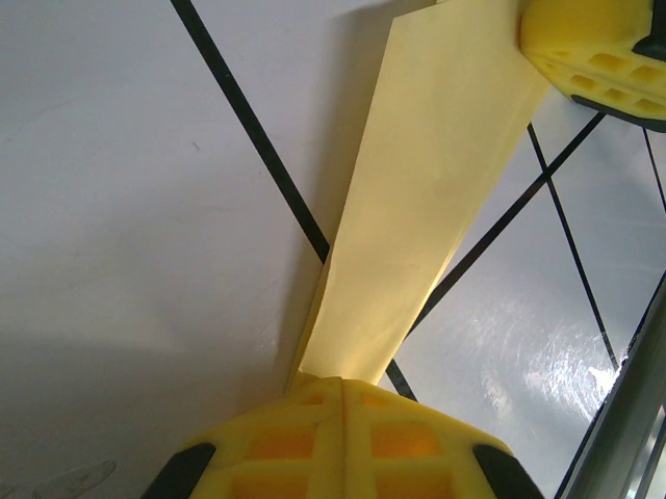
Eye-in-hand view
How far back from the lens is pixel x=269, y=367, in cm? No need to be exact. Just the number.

9

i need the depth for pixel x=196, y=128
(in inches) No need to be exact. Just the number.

3

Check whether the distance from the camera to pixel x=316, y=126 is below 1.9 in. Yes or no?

No

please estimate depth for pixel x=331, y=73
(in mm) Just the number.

100

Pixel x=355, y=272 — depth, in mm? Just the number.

101

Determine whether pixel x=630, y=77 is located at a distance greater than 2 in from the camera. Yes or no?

Yes

